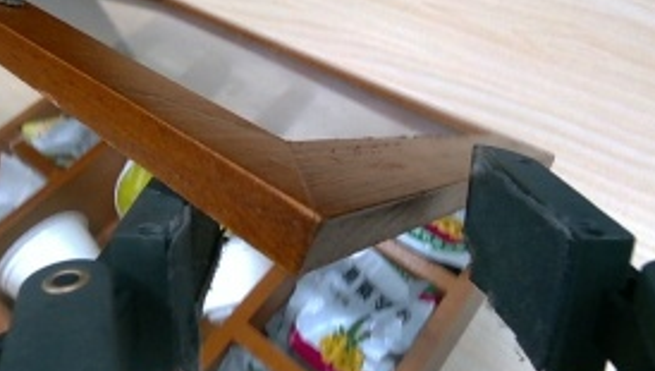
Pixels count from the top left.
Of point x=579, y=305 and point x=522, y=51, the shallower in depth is point x=579, y=305.
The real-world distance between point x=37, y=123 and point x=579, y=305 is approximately 12 in.
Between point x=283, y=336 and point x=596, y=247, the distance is 6 in.
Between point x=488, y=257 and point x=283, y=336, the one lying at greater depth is point x=283, y=336.
